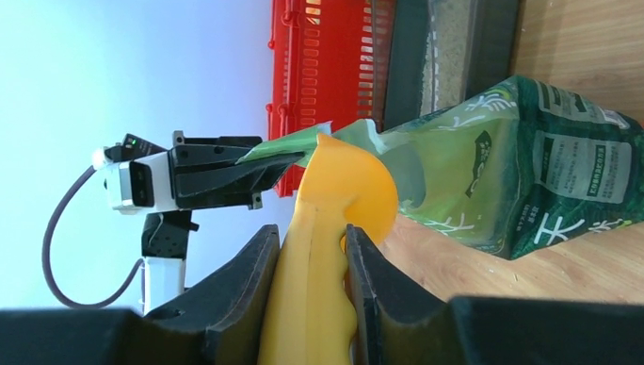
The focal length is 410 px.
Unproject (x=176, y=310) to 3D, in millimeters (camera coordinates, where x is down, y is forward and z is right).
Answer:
(23, 70, -26)

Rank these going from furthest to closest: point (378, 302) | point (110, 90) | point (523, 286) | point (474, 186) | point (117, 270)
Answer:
point (117, 270) → point (110, 90) → point (523, 286) → point (474, 186) → point (378, 302)

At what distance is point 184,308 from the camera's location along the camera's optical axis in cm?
7.1

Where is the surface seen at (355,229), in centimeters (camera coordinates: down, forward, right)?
(1.5, 13.0, 1.1)

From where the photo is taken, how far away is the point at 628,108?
0.339m

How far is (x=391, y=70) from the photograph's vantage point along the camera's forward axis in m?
0.696

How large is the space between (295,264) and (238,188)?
1.020 feet

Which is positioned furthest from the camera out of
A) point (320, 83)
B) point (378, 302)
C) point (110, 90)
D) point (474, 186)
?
point (110, 90)

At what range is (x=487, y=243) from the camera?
283 millimetres

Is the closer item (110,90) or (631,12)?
(631,12)

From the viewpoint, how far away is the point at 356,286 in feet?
0.307

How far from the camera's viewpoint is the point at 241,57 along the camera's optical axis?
949 millimetres

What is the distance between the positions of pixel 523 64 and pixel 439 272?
1.092 ft

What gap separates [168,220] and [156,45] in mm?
586

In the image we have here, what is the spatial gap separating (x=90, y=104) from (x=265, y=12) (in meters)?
0.452

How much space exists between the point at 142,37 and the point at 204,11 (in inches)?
5.95

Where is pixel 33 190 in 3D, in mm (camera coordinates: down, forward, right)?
(18, 911, -670)

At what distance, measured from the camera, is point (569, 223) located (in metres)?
0.299

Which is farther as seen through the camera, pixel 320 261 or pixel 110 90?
pixel 110 90

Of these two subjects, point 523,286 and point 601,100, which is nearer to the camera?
point 601,100

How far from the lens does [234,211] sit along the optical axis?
3.370ft

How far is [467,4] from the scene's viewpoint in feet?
1.459

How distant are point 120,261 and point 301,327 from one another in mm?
1040
